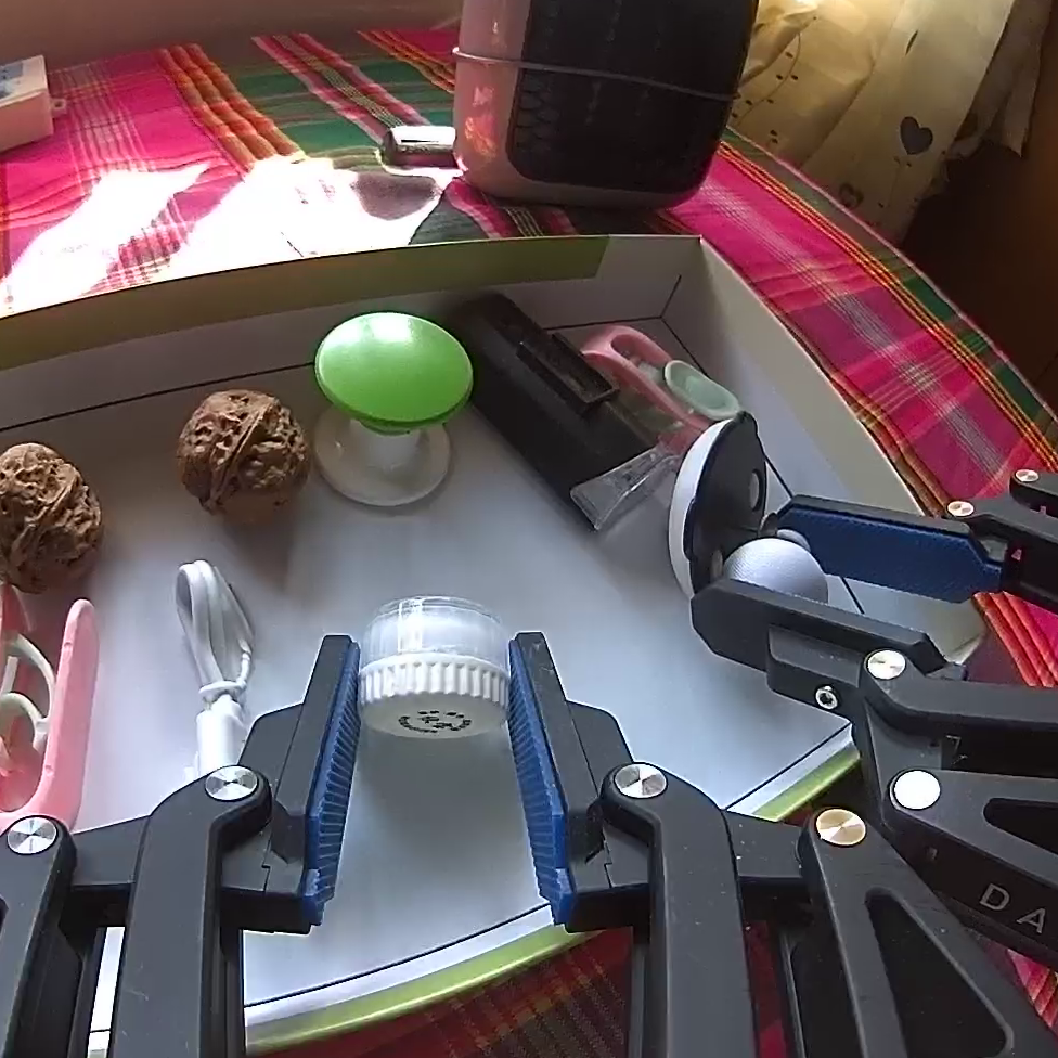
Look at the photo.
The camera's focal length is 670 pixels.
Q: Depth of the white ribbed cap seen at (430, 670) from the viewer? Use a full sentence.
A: From the lens, the white ribbed cap seen at (430, 670) is about 10.5 centimetres away.
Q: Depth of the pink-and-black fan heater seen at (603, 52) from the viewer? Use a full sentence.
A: From the lens, the pink-and-black fan heater seen at (603, 52) is about 19.4 centimetres away.
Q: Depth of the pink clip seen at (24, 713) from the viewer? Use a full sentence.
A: From the lens, the pink clip seen at (24, 713) is about 9.9 centimetres away.
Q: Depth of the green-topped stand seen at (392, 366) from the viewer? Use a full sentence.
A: From the lens, the green-topped stand seen at (392, 366) is about 13.7 centimetres away.
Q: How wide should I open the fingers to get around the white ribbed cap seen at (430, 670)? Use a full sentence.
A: The physical width of the white ribbed cap seen at (430, 670) comes out to 2.4 centimetres.
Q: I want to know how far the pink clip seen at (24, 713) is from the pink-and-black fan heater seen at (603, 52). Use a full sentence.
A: The distance separating the pink clip seen at (24, 713) and the pink-and-black fan heater seen at (603, 52) is roughly 25.3 centimetres.
